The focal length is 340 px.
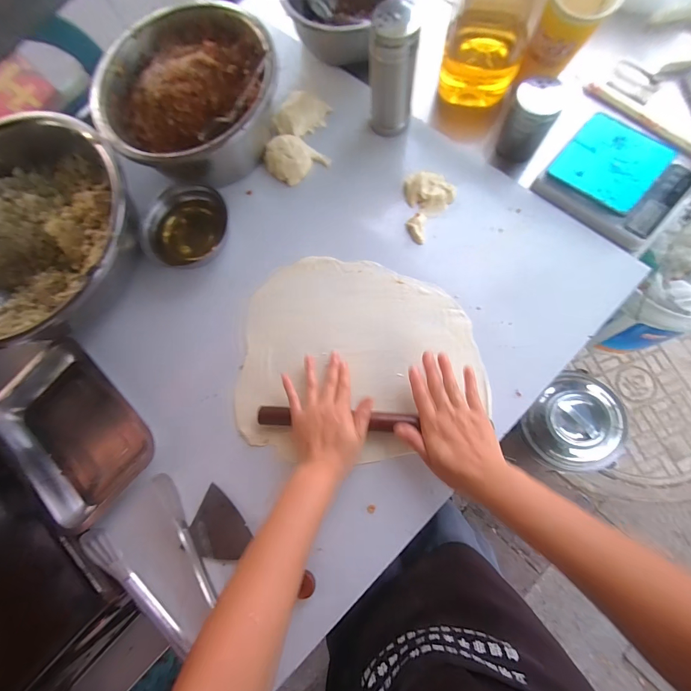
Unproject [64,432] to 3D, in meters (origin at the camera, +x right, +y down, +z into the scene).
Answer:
(-0.443, 0.137, 0.502)

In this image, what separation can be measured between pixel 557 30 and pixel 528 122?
4.23 inches

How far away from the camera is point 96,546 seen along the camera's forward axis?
43.1cm

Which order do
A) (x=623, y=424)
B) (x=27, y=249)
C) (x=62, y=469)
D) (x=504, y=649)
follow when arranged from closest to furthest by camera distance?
(x=504, y=649)
(x=62, y=469)
(x=27, y=249)
(x=623, y=424)

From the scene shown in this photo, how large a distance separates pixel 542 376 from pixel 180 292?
568 millimetres

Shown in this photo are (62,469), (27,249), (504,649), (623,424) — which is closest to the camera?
(504,649)

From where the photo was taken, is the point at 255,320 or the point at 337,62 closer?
the point at 255,320

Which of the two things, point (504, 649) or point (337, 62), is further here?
point (337, 62)

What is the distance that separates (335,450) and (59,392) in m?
0.458

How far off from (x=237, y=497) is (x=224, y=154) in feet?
1.683

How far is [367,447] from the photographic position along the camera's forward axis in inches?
17.96

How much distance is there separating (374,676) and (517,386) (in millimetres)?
415

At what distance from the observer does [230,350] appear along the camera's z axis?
621 millimetres

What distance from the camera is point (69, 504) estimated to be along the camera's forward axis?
1.481ft

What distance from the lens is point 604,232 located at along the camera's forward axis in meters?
0.509

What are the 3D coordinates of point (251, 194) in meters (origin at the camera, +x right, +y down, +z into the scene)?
(-0.162, -0.251, 0.571)

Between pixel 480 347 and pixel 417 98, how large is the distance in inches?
17.46

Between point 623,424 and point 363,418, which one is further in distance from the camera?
point 623,424

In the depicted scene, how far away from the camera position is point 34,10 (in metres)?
0.323

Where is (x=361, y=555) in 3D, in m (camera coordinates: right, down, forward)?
(0.019, 0.274, 0.436)

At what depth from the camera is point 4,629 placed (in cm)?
64.4

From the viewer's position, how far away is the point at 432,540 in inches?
29.32

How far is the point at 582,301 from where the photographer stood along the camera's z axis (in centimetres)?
48.1
